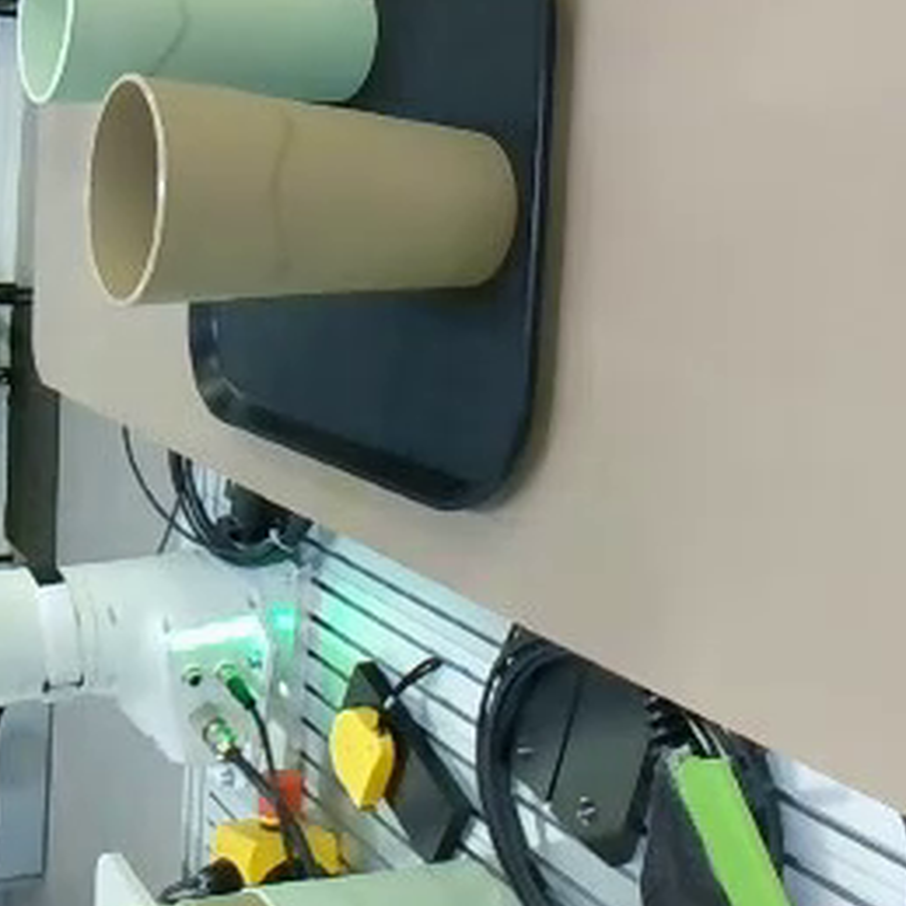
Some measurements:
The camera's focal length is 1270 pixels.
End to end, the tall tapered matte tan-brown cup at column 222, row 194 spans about 17.1 centimeters.
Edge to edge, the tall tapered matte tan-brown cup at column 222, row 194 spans 7.1 centimeters.
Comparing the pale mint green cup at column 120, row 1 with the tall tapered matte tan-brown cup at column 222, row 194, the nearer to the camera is the tall tapered matte tan-brown cup.
